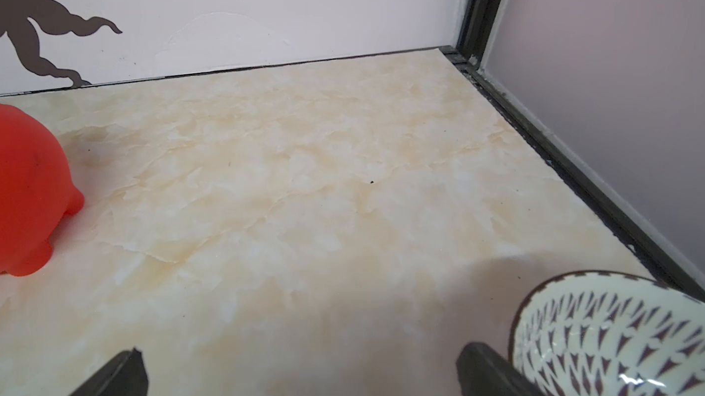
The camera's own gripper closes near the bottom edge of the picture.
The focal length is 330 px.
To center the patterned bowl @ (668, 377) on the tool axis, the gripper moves 0.172 meters right and 0.062 meters down.
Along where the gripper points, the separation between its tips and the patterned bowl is 0.041 meters.
